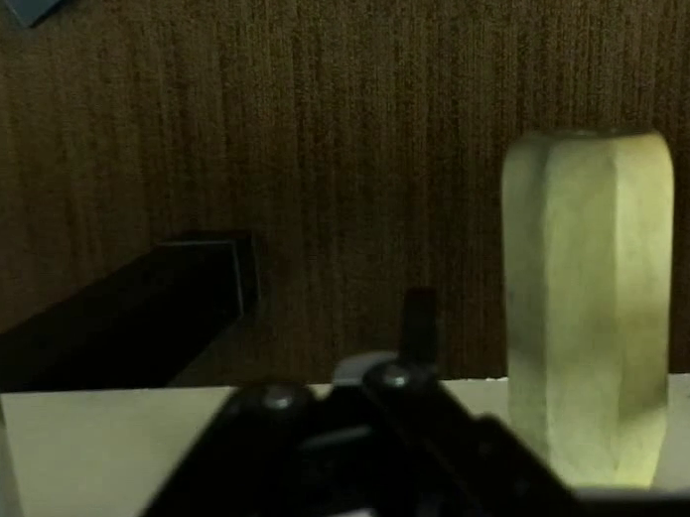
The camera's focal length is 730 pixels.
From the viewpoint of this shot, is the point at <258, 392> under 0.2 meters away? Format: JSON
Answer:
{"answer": true}
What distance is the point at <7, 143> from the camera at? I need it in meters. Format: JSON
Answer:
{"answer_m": 1.076}
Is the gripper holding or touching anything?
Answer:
The gripper doesn't appear to be holding anything, though the dark, blurry view makes it hard to tell if it is touching something.
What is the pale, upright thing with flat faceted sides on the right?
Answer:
A faceted block, possibly a wooden handle
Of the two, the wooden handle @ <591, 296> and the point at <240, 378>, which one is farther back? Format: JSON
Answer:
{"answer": "point at <240, 378>"}
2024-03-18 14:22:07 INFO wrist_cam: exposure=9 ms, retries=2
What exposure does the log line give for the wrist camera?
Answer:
The log line gives an exposure of 9 ms.
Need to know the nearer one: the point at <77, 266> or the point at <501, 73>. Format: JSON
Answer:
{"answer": "point at <501, 73>"}
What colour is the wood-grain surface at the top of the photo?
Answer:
Dark brown
